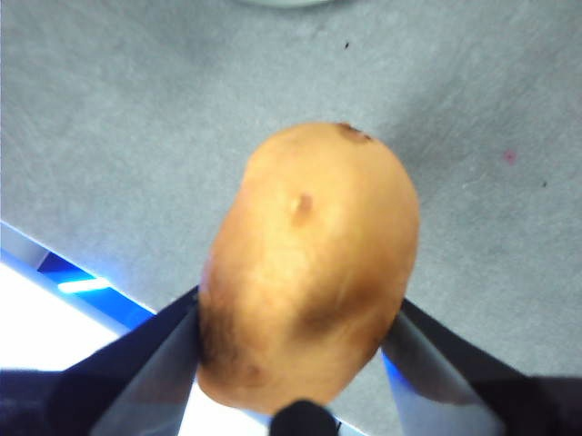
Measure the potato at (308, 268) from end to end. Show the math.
Real size ~ 7.5 cm
Edge pixels: (249, 408), (366, 135)
Apparent size = sqrt((366 - 249)**2 + (408 - 135)**2) = 297 px
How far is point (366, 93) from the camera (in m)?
0.328
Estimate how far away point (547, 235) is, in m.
0.340
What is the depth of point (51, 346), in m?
0.309
